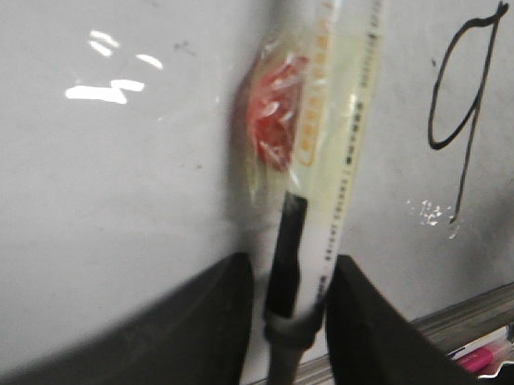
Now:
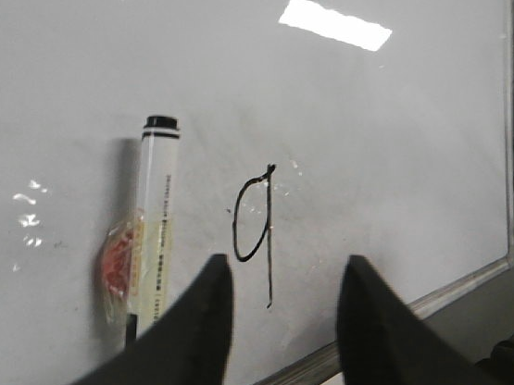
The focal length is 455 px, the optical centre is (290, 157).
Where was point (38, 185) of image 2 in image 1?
out of view
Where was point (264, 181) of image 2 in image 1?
[488, 28]
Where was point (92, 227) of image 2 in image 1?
[238, 30]
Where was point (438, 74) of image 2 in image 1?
out of view
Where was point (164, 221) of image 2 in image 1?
[371, 37]
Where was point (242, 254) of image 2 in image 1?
[436, 138]
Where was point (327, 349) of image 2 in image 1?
[505, 289]
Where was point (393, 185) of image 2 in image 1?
out of view
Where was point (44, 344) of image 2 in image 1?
[146, 215]
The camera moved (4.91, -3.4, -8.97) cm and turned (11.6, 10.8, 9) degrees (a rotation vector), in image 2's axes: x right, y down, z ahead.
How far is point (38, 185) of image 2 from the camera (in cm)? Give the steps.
In image 1: out of view, so can't triangulate
Depth by eye ≈ 18.1 cm
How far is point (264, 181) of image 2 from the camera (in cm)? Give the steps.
In image 1: (488, 28)
Lens distortion: small
Without the rotation = (488, 28) rotated by (-11.6, -10.8, -9) degrees = (374, 108)
Disparity in x = 374 - 264 = 110 px
Pixels from centre = 374 - 290 = 84 px
Depth = (focal length * move right - pixels from centre * move ahead) / disparity = (455 * 4.91 - 84 * (-8.97)) / 110 = (2234.05 - (-753.48)) / 110 = 2987.53 / 110 = 27.2 cm
